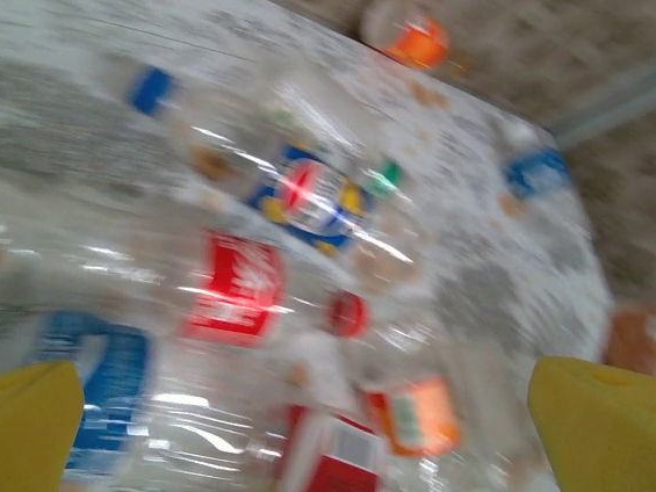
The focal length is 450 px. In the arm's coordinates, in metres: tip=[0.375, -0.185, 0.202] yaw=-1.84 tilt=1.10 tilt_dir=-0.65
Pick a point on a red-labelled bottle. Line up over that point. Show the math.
Red-labelled bottle: pixel (236, 284)
Where the gripper would land: (124, 425)
Gap right in the image ≈ 0.043 m
Gap up in the image ≈ 0.068 m
Image right, in the arm's axes = (cos(yaw), sin(yaw)) = (cos(-1.84), sin(-1.84)) = (-0.266, -0.964)
Image up, in the arm's axes = (-sin(yaw), cos(yaw)) = (0.964, -0.266)
Move = gap right * image right + gap up * image up = 0.043 * (-0.266, -0.964) + 0.068 * (0.964, -0.266) = (0.054, -0.060) m
New position = tip + move = (0.375, -0.185) + (0.054, -0.060) = (0.429, -0.245) m
Length of the move = sqrt(0.054^2 + (-0.060)^2) = 0.081 m
Lined up already (within 0.02 m)? 0.081 >= 0.02, so no
